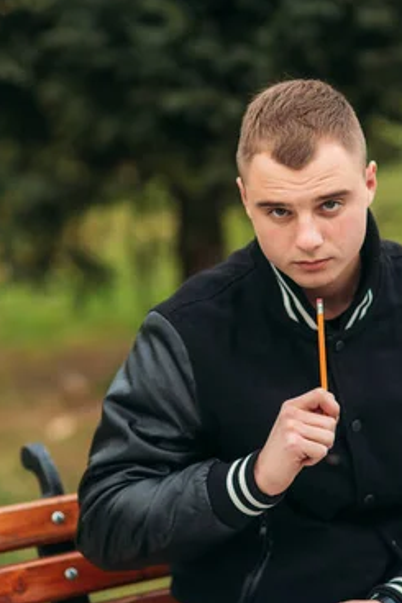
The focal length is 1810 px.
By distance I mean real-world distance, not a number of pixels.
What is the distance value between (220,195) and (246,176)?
5.15 meters

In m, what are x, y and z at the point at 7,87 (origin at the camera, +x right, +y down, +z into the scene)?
(-0.88, -0.97, 8.23)

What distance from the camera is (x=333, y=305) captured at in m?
3.63

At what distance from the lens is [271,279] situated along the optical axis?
3.63 m

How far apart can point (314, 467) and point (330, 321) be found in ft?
0.98

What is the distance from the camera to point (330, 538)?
3.57m

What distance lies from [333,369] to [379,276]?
0.22 metres

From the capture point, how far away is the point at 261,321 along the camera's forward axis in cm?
360

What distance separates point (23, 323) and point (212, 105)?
4292 mm

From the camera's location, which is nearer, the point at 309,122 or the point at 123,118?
the point at 309,122

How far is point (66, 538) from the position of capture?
3.91 meters

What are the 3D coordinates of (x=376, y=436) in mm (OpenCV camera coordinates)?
(350, 270, 3593)

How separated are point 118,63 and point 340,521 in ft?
14.4

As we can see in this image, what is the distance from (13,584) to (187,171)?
14.8 ft

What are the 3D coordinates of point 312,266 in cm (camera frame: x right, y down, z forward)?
(21, -7, 345)

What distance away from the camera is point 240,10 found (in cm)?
782

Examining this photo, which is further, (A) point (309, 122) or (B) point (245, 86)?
(B) point (245, 86)

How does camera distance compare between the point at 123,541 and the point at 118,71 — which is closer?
the point at 123,541

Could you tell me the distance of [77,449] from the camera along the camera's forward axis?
836 centimetres

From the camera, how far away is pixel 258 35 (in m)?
7.59

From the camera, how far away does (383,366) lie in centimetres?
362
